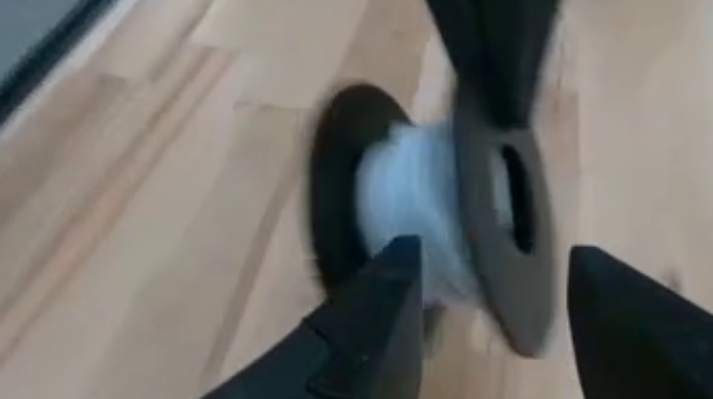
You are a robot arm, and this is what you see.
**How much more forward travel do the fingers need to be level with the spool located at <429, 216>, in millimeters? A rough figure will do. Tell me briefly.**
It's 30 millimeters.

**Horizontal alignment with the spool located at <429, 216> requires moving which way, left or right? Tell me briefly.**
Going by the photo, left.

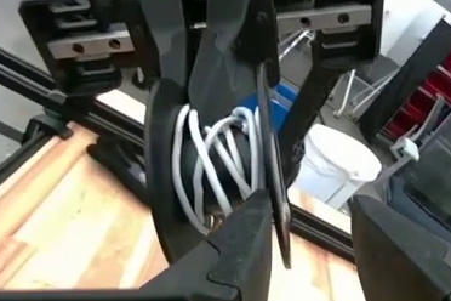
**How much more forward travel do the fingers need to be level with the small dark-and-white coil located at <215, 158>, in millimeters? A rough figure will do. Tell me briefly.**
It's 25 millimeters.

**Horizontal alignment with the small dark-and-white coil located at <215, 158> requires moving which way, left or right? Tell me briefly.**
Going by the photo, left.

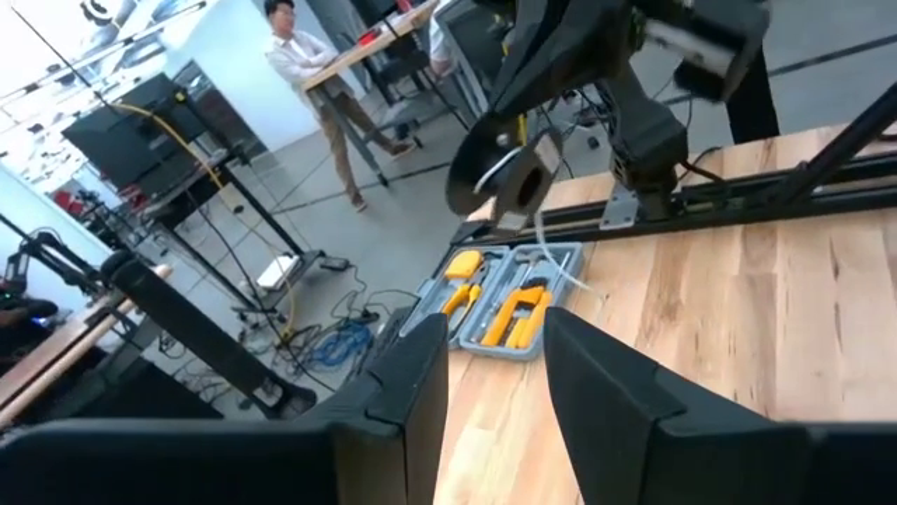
**How much more forward travel do the fingers need to be level with the dark disc located at <501, 177>, in millimeters? A rough figure will do. Tell me briefly.**
It's 141 millimeters.

**Horizontal alignment with the dark disc located at <501, 177> requires moving which way, left or right? Tell me briefly.**
Going by the photo, right.

